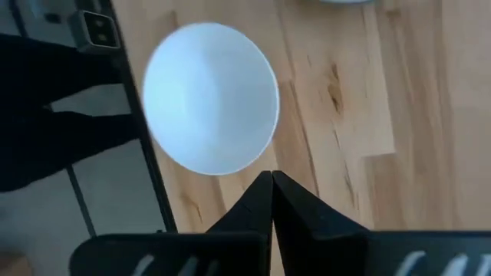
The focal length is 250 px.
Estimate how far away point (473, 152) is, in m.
0.248
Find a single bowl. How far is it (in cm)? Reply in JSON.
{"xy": [211, 96], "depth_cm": 30.8}
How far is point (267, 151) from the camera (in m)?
0.319
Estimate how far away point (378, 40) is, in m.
0.254
